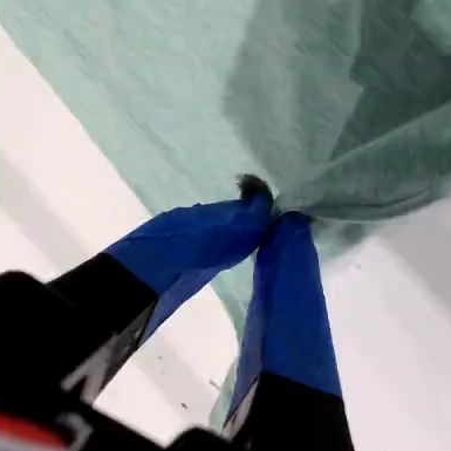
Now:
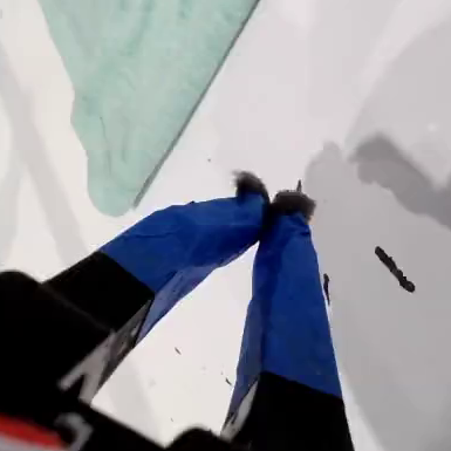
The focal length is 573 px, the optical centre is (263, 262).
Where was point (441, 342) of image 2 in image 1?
out of view
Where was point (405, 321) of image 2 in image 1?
out of view
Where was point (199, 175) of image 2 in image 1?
[343, 277]
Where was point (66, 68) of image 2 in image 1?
[105, 130]
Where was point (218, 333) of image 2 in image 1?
[366, 412]
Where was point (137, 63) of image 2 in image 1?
[248, 158]
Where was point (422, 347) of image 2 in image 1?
out of view
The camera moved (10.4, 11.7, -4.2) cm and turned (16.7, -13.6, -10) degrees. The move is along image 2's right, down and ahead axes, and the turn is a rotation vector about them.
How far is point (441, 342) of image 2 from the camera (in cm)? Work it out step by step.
Match in image 1: out of view, so can't triangulate
Depth by eye: about 17.3 cm
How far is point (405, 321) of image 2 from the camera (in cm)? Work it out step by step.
Match in image 1: out of view, so can't triangulate
Depth by eye: about 18.1 cm
